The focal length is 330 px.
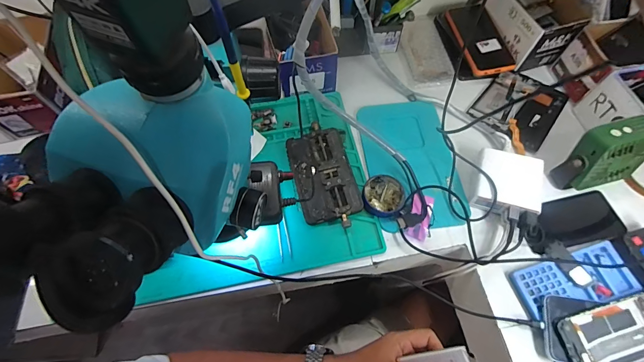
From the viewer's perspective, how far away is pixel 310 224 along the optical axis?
1.541 ft

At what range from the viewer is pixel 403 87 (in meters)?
0.583

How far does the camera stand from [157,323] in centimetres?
107.4

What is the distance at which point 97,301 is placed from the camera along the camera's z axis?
6.50 inches

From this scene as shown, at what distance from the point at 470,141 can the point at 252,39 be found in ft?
1.476

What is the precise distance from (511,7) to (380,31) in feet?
0.770

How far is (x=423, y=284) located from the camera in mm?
544

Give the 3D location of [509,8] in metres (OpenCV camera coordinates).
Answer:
(0.335, -0.308, 0.581)

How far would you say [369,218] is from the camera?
18.82 inches

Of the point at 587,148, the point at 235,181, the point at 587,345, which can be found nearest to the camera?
the point at 235,181

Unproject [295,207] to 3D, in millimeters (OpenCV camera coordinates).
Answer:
(-39, 40, 483)

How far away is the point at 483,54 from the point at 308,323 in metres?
0.964

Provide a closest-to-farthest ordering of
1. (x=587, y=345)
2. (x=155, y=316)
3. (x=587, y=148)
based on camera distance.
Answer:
(x=587, y=345)
(x=587, y=148)
(x=155, y=316)

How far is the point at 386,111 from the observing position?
573 millimetres

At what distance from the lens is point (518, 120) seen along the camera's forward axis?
0.550 metres

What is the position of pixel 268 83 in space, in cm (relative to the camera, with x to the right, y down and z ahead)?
(-5.9, -10.7, 35.7)

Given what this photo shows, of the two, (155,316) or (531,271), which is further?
(155,316)

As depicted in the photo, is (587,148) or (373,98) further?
(373,98)

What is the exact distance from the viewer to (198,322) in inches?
42.94

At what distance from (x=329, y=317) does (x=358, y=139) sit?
0.799m

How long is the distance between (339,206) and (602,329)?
1.171 feet

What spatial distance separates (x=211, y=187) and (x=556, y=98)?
2.098 feet

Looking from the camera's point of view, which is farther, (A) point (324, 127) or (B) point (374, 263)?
(A) point (324, 127)
